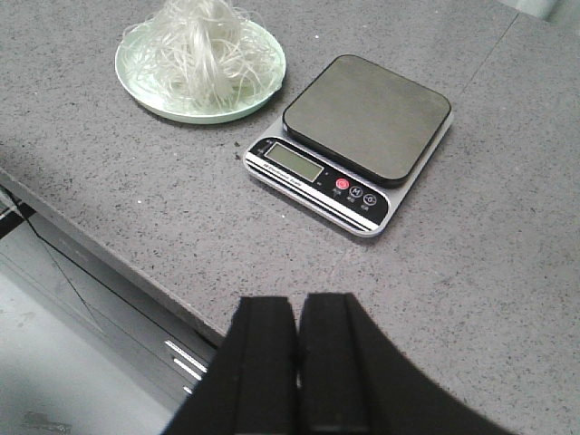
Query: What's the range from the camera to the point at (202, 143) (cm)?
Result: 44.9 centimetres
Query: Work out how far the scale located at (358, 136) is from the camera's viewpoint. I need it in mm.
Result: 426 millimetres
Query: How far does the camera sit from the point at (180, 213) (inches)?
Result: 15.7 inches
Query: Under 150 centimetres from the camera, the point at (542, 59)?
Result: yes
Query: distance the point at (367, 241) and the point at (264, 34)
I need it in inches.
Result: 11.4 inches
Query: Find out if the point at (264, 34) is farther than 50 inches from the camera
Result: no
